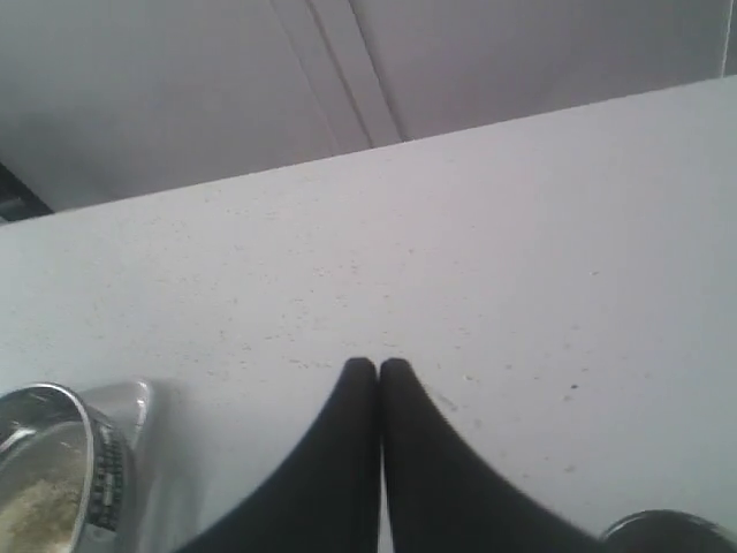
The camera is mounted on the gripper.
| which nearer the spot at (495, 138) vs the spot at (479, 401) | The spot at (479, 401) |
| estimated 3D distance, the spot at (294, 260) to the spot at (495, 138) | 22.0 centimeters |
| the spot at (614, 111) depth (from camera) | 50.8 centimeters |
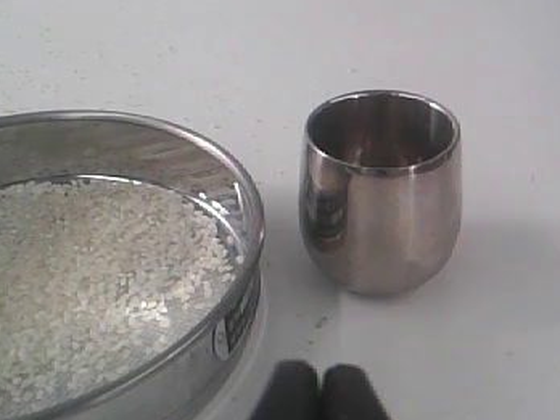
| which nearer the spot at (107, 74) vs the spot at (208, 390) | The spot at (208, 390) |
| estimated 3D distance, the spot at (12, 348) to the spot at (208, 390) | 9.6 centimeters |
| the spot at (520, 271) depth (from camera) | 37.2 centimeters |
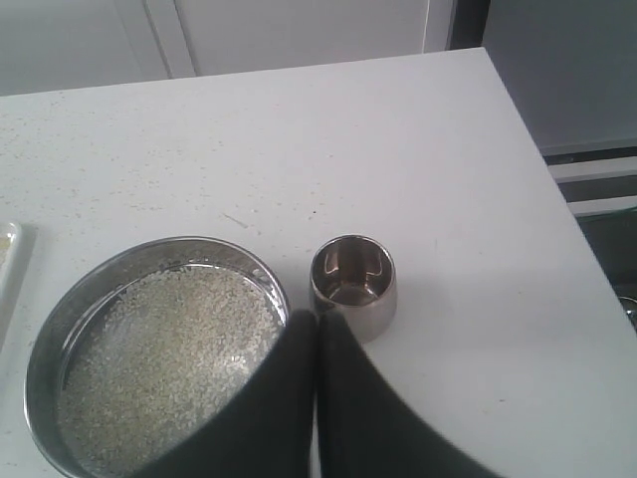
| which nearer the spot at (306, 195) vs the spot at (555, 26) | The spot at (306, 195) |
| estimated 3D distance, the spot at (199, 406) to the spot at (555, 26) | 83.9 centimeters |
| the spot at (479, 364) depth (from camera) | 40.5 centimeters |
